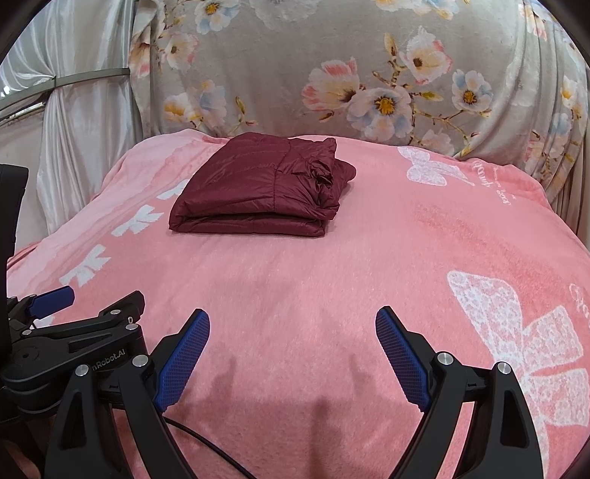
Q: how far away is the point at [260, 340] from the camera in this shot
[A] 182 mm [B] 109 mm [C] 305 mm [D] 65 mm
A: A
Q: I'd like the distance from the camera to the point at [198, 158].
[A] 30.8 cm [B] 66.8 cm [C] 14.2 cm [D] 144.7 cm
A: B
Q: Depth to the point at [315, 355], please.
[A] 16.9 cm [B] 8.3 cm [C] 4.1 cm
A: A
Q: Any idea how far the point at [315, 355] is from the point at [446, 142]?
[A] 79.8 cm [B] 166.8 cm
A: A
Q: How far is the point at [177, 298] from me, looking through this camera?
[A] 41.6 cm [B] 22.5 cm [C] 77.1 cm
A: B
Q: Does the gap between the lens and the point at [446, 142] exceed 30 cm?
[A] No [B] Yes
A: B
